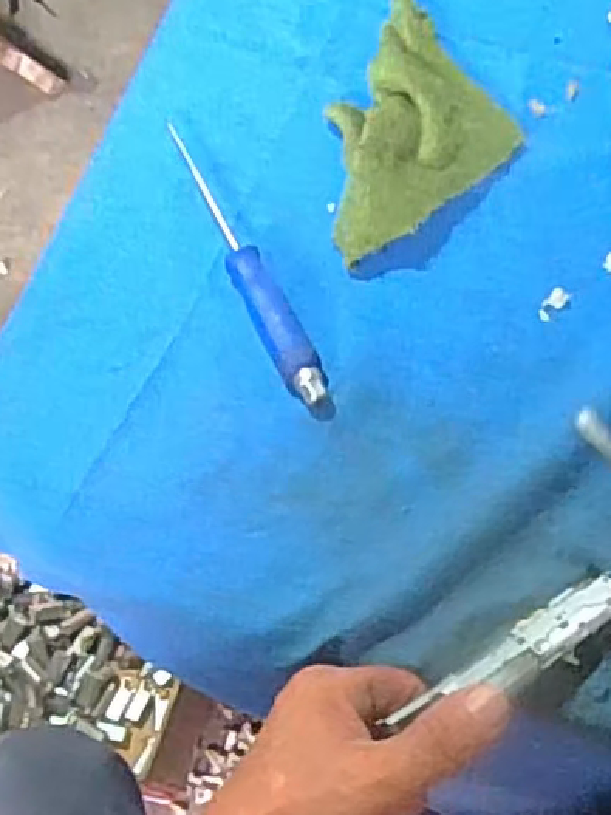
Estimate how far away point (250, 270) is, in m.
0.446
